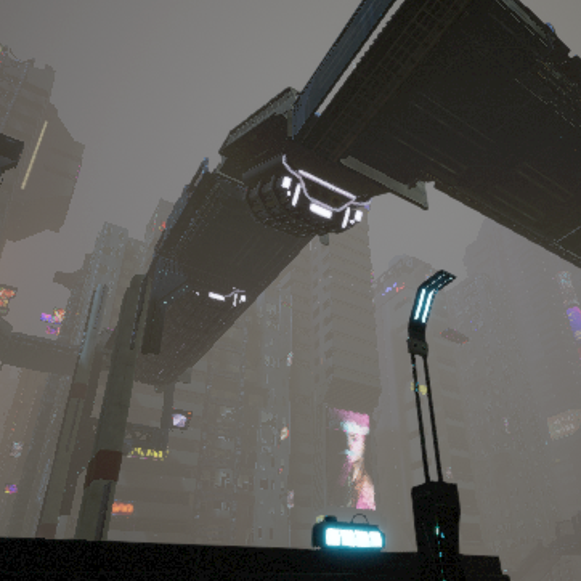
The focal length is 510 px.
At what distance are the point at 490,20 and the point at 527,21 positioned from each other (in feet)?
3.48

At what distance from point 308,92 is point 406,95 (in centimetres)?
284

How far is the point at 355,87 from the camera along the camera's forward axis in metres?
14.2

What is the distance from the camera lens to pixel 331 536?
7.63m

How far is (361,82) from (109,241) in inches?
2457

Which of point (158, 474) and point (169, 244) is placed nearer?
point (169, 244)

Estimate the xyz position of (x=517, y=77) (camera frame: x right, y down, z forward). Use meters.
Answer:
(6.88, -6.33, 15.33)

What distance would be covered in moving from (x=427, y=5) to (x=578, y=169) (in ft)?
27.0

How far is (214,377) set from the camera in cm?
7012

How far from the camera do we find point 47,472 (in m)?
53.2

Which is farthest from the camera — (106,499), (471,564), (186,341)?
(186,341)

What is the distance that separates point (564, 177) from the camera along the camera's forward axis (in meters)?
17.0

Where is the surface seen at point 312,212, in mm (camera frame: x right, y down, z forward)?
(880, -2671, 18493)

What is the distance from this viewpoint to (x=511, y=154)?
16.4 m

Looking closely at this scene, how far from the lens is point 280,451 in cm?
6886

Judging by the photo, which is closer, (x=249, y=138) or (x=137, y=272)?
(x=249, y=138)

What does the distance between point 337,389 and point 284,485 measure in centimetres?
1599

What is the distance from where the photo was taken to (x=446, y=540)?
799 centimetres

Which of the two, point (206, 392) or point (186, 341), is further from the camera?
point (206, 392)

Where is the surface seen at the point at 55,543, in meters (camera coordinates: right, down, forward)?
(-2.68, 2.94, 6.07)

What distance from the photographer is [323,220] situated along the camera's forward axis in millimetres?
18540

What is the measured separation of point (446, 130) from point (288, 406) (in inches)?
2420

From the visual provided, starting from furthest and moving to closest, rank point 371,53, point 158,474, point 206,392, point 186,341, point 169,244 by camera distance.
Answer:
1. point 206,392
2. point 158,474
3. point 186,341
4. point 169,244
5. point 371,53
